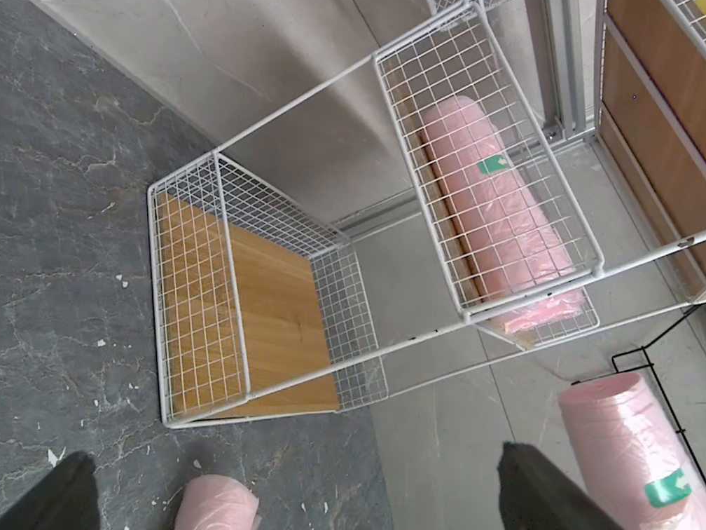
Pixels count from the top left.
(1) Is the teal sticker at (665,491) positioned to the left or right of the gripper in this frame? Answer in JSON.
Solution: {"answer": "right"}
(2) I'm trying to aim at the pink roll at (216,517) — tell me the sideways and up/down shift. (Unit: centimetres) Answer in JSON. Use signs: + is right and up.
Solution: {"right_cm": -5.8, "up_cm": -22.8}
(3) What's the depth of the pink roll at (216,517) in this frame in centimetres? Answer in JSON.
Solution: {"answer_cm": 31.9}
